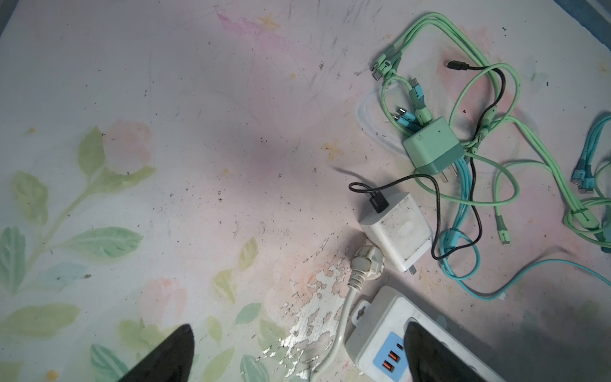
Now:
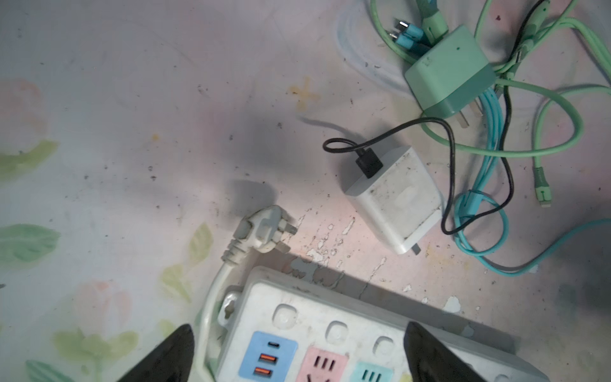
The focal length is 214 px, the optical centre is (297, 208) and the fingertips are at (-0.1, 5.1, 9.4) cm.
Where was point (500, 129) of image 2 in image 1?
[470, 186]
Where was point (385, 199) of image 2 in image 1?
[392, 228]
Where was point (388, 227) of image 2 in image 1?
[393, 250]
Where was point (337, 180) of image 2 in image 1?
[354, 213]
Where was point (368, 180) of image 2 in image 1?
[378, 214]
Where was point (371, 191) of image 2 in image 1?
[382, 222]
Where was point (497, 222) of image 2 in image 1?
[471, 255]
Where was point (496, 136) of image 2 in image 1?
[467, 190]
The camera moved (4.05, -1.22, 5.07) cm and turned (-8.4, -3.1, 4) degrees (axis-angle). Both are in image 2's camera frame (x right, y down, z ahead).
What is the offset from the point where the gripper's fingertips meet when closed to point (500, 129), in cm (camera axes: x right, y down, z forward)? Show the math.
In image 1: (470, 186)
Lens distortion: small
With the camera's turn undone = (470, 186) rotated by (8.4, 3.1, -4) degrees = (493, 138)
Shift in y = 138 - 129 = 9 px, too small to triangulate
Depth: about 18.3 cm
Right of the camera: about 17.4 cm
Down from the camera: about -6.4 cm
From the fingertips = (right, down, depth) - fingertips = (17.4, -6.4, 18.3) - (-0.1, 5.1, 9.4) = (17.5, -11.5, 8.9) cm
If I closed now, would that point be between the fingertips? no
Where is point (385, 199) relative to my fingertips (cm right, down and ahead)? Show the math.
In image 1: (392, 228)
Lens distortion: small
With the camera's turn undone = (392, 228) rotated by (8.4, 3.1, -4) degrees = (406, 189)
Shift in x = 406 - 385 = 21 px
Pixels from centre = 406 - 297 = 109 px
Depth = (focal length * move right - pixels from centre * move ahead) / shift = (214 * 4.05 - 109 * 5.07) / 21 = (866.7 - 552.63) / 21 = 314.07 / 21 = 15.0 cm
Right of the camera = (x - centre x) * depth / focal length = (385 - 297) * 15.0 / 214 = 6.2 cm
Down from the camera = (y - centre y) * depth / focal length = (199 - 208) * 15.0 / 214 = -0.6 cm
From the fingertips = (right, down, depth) - fingertips = (6.2, -0.6, 15.0) - (-0.1, 5.1, 9.4) = (6.3, -5.7, 5.6) cm
If I closed now, would that point be between the fingertips? no
